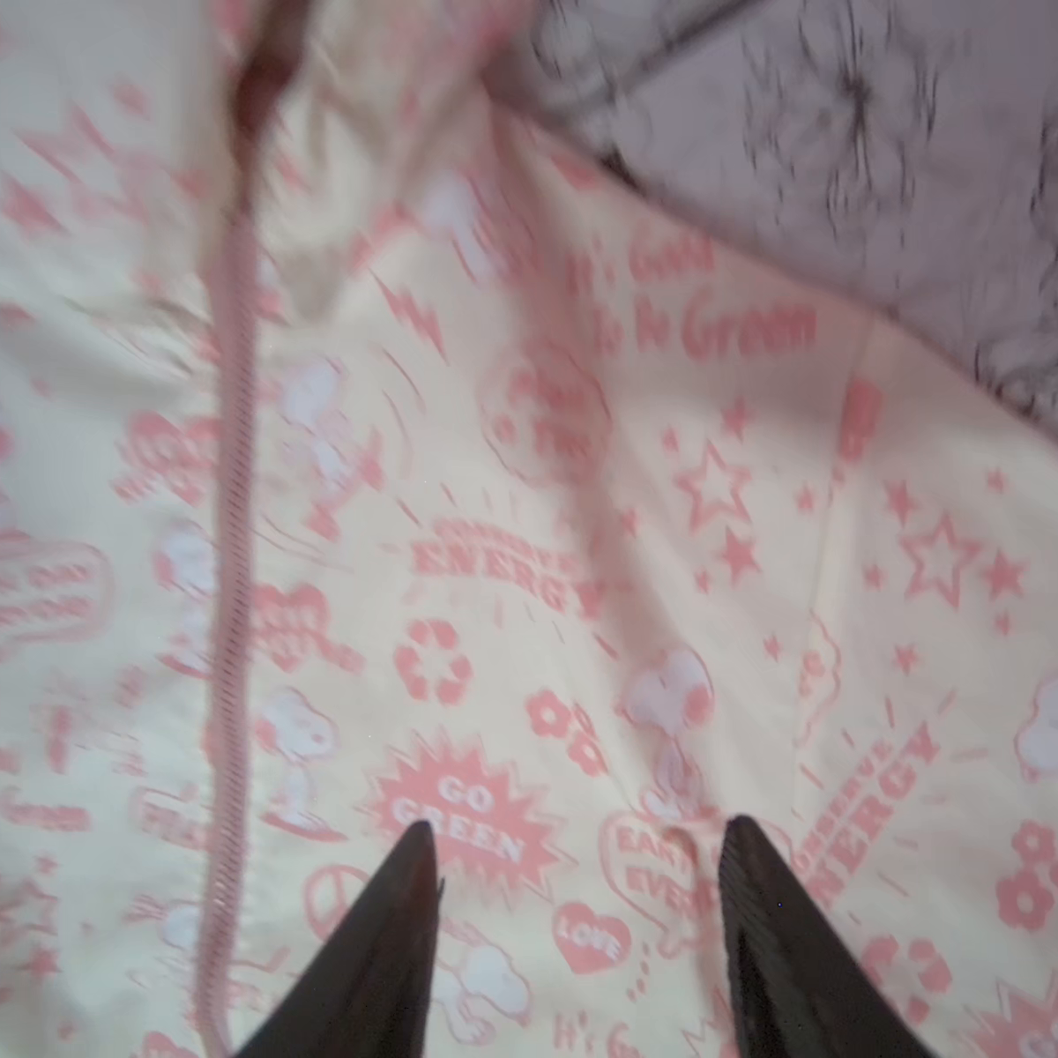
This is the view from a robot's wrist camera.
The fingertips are 10 centimeters off the bed.
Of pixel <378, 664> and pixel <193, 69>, pixel <193, 69> is higher.
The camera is 19 centimeters above the bed.
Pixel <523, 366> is 2 centimeters above the bed.
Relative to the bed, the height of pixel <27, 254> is 6 centimeters.
